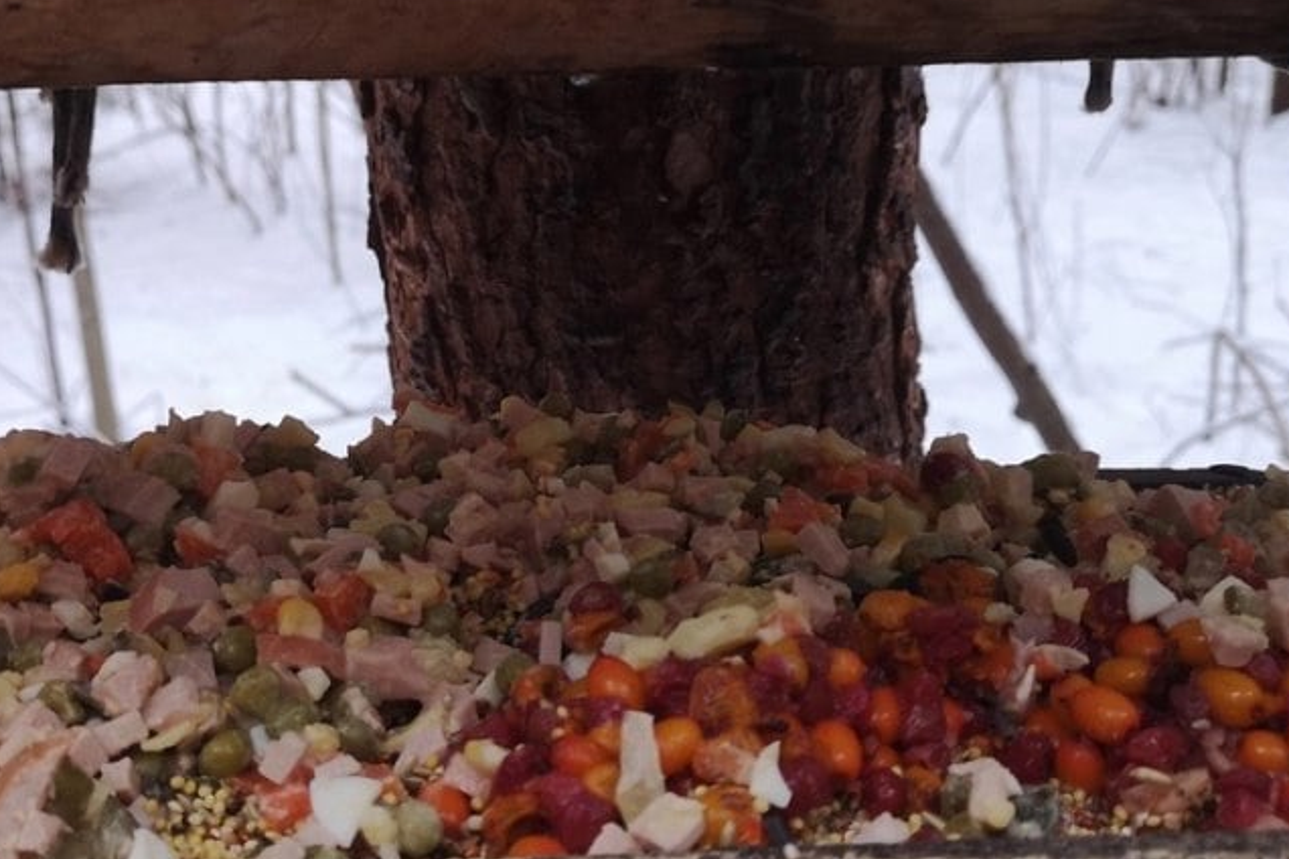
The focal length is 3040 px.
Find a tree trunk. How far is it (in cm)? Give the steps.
Pixel: (651, 240)
Edge pixels: (369, 217), (911, 264)
Size in the image = √((911 - 369)² + (264 - 217)²) = 544 px
Physical size ≈ 13.4 cm
Distance from the camera = focal length × physical size / size in the image = 3040 × 13.4 / 544 = 74.9 cm
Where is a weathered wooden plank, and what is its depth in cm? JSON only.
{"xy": [607, 23], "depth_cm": 63.5}
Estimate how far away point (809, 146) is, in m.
0.74
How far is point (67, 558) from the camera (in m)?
0.61
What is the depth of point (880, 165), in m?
0.76
